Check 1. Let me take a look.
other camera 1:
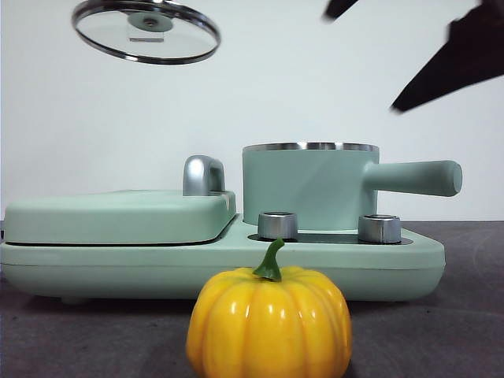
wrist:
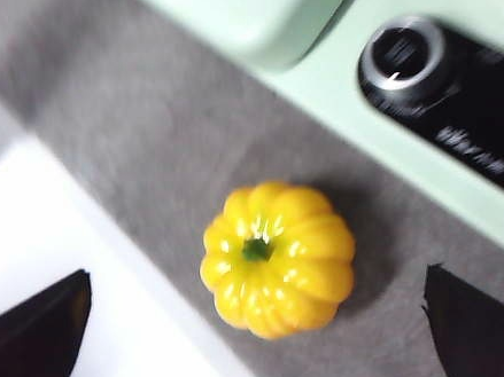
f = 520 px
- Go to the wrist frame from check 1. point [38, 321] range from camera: 3.9 inches.
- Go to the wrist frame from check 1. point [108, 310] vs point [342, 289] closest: Point [342, 289].
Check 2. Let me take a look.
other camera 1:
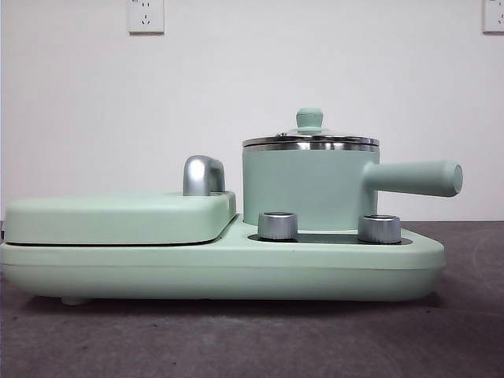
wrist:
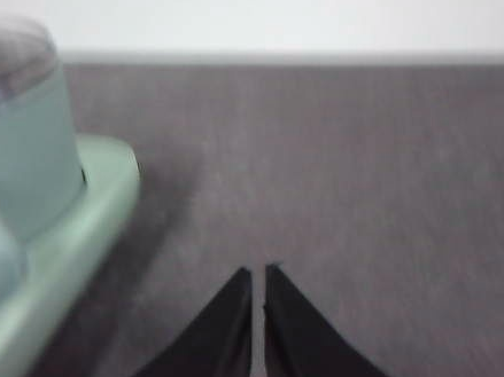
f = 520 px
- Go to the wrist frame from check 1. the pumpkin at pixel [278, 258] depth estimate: 10.0 inches.
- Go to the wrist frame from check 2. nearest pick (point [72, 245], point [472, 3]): Point [72, 245].
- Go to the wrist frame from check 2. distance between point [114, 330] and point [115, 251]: 2.8 inches.
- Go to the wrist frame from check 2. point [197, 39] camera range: 28.0 inches.
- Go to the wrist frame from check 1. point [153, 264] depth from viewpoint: 13.8 inches.
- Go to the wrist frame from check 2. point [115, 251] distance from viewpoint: 13.8 inches.
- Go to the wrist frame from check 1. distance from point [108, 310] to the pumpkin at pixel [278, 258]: 6.4 inches.
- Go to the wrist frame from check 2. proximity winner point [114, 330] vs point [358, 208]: Point [114, 330].
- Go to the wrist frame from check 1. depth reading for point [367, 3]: 9.8 inches.
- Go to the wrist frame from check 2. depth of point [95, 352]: 11.0 inches.
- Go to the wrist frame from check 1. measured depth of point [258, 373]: 12.0 inches.
